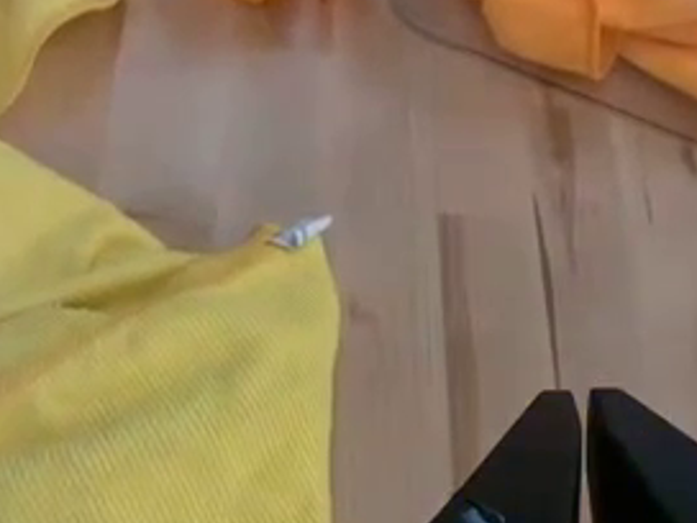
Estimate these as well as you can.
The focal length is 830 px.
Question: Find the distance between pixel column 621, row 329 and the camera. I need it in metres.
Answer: Somewhere near 0.335 m.

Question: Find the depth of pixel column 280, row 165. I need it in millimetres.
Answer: The depth is 355 mm.

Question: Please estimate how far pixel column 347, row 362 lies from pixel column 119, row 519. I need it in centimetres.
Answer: Best guess: 10.2 cm.

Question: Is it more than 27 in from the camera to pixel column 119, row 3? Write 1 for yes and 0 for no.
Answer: 0

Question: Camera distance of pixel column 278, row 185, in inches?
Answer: About 13.8 in.

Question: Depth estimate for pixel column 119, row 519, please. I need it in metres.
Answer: I'd say 0.240 m.

